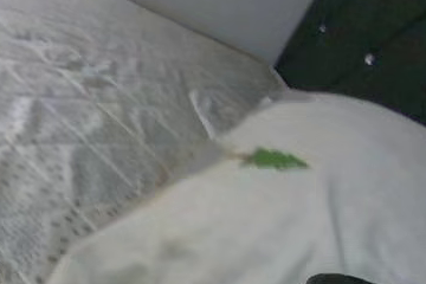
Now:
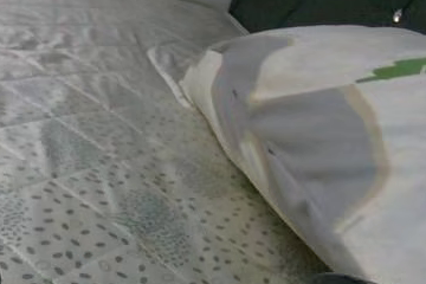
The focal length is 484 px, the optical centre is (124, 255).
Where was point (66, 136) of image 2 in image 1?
[96, 165]
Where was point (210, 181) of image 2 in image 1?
hidden
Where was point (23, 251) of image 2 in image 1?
[31, 280]
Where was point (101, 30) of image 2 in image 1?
[148, 63]
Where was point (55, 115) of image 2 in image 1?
[88, 141]
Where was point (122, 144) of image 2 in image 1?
[150, 183]
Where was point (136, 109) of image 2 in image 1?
[170, 149]
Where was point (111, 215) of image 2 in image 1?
hidden
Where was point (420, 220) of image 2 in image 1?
out of view
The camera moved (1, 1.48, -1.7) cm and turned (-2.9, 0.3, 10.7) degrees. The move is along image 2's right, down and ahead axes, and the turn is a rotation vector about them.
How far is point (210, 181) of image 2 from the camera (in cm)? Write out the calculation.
Same point in image 1: hidden, so can't triangulate
Estimated depth ~ 52.2 cm
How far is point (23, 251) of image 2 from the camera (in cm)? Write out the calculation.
Same point in image 1: (31, 280)
Lens distortion: small
Corrected for the turn = (31, 280) rotated by (2.9, -0.3, -10.7) degrees = (33, 273)
Parallax in y = 273 - 251 = 22 px
Pixels from centre = 273 - 255 = 18 px
Depth = (focal length * move down - pixels from centre * move ahead) / parallax = (484 * 1.48 - 18 * (-1.7)) / 22 = (716.32 - (-30.6)) / 22 = 746.92 / 22 = 34.0 cm
